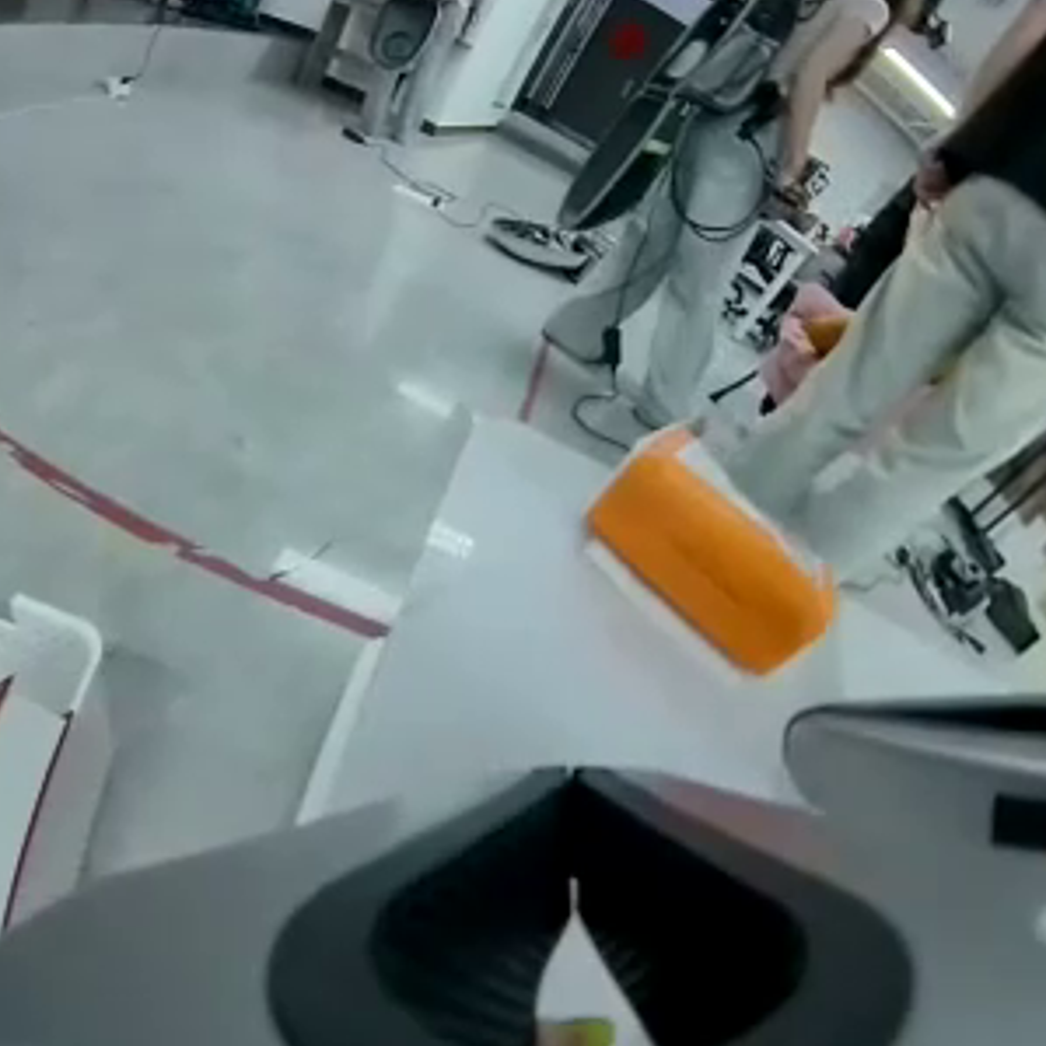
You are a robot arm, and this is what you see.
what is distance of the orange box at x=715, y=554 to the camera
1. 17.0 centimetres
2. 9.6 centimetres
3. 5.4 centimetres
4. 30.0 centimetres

4. 30.0 centimetres

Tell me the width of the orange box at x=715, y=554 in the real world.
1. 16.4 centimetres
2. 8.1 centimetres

2. 8.1 centimetres

